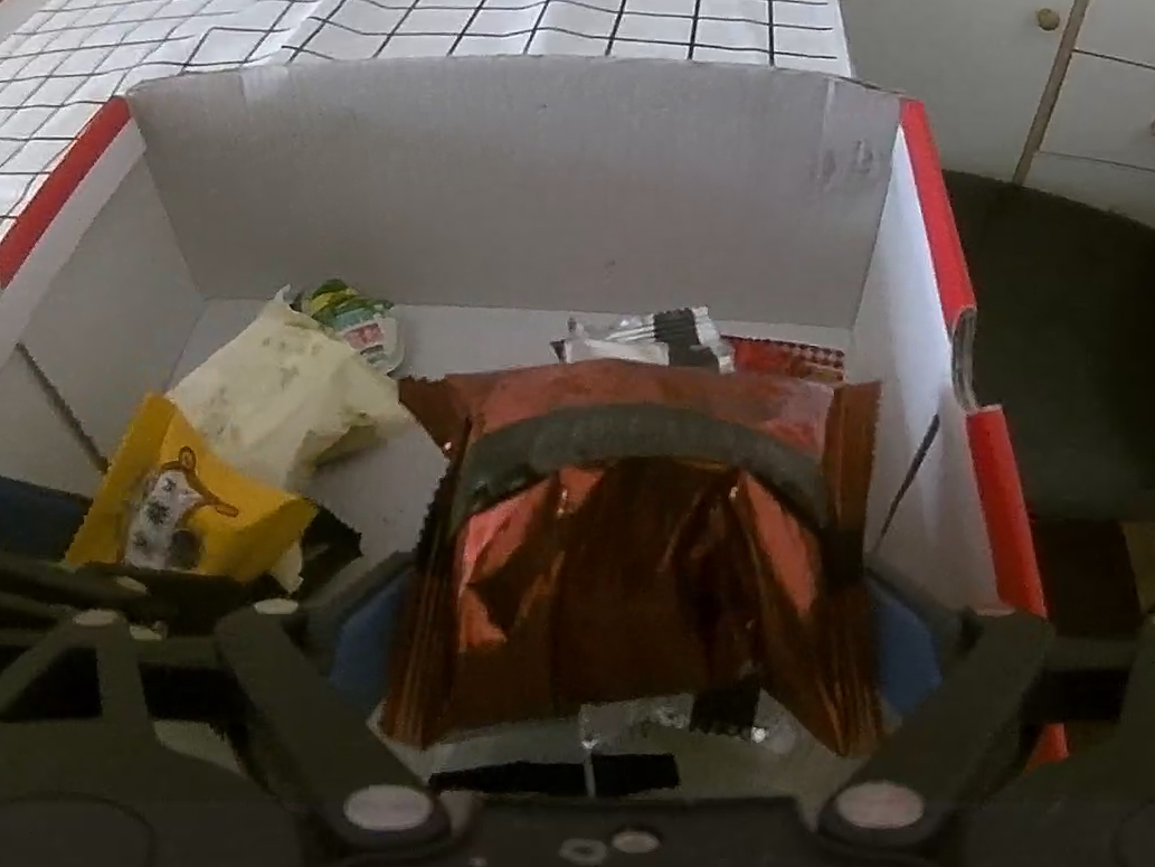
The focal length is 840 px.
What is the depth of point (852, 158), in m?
0.26
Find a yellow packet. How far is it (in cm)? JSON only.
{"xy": [173, 508], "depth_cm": 17.9}
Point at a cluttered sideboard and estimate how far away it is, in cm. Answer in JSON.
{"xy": [1075, 48], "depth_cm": 73.6}
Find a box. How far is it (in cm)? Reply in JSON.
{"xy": [502, 195], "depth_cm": 27.9}
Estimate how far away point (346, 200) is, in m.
0.28
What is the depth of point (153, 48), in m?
0.48
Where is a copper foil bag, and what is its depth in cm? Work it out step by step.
Pixel: (627, 528)
Edges: (419, 552), (861, 559)
Size in the image = √((861 − 419)² + (559 − 552)²) = 442 px
Physical size ≈ 6.5 cm
Distance = focal length × physical size / size in the image = 840 × 6.5 / 442 = 12.4 cm
